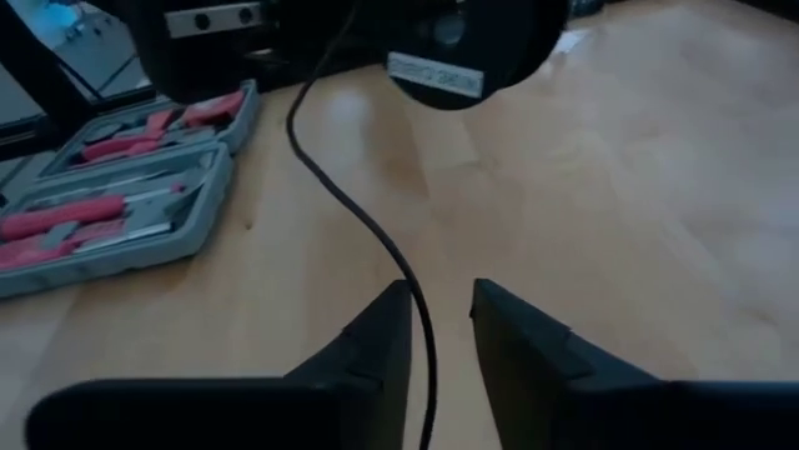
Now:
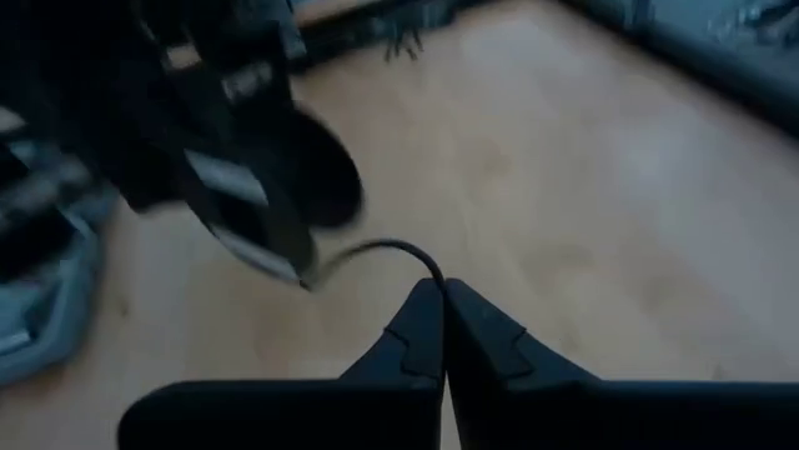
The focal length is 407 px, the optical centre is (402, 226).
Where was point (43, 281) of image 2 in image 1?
[188, 185]
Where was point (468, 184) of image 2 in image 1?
[618, 149]
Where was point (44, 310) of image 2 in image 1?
[184, 209]
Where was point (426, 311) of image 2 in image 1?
on the gripper
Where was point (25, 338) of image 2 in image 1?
[167, 228]
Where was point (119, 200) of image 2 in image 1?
[254, 138]
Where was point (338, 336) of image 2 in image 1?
[464, 273]
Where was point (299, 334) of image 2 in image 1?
[420, 265]
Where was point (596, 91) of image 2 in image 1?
[780, 73]
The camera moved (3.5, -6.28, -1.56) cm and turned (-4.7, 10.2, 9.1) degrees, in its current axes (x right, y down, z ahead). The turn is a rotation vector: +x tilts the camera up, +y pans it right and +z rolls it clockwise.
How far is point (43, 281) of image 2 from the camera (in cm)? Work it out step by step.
Match in image 1: (188, 185)
Lens distortion: small
With the camera's turn undone = (188, 185) rotated by (4.7, -10.2, -9.1) degrees = (75, 189)
Shift in y = 189 − 281 = -92 px
Pixels from centre = 189 − 226 = -37 px
Depth = (focal length × move down − pixels from centre × move ahead) ÷ shift = (407 × (-6.28) − (-37) × (-1.56)) ÷ (-92) = (-2555.96 − 57.72) ÷ (-92) = -2613.68 ÷ (-92) = 28.4 cm
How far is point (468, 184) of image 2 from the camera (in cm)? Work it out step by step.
Match in image 1: (618, 149)
Lens distortion: small
With the camera's turn undone = (618, 149) rotated by (4.7, -10.2, -9.1) degrees = (520, 94)
Shift in y = 94 − 184 = -90 px
Pixels from centre = 94 − 226 = -132 px
Depth = (focal length × move down − pixels from centre × move ahead) ÷ shift = (407 × (-6.28) − (-132) × (-1.56)) ÷ (-90) = (-2555.96 − 205.92) ÷ (-90) = -2761.88 ÷ (-90) = 30.7 cm
